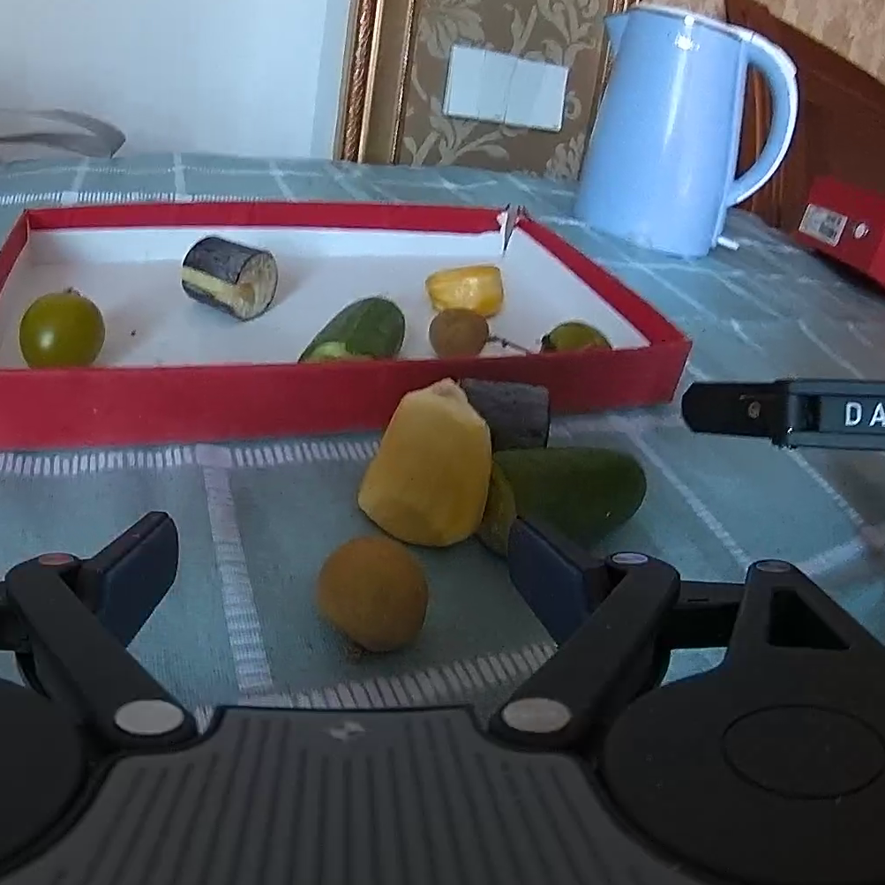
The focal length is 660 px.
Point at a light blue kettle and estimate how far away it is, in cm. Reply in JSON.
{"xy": [678, 131], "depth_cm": 52.9}
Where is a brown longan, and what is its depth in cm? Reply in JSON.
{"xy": [371, 595], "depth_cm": 16.2}
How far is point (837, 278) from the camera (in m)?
0.624
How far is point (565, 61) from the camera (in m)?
0.779
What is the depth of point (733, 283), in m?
0.517
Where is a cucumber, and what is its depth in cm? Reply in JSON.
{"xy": [356, 330], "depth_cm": 25.4}
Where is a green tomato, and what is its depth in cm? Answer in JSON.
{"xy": [61, 330], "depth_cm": 23.8}
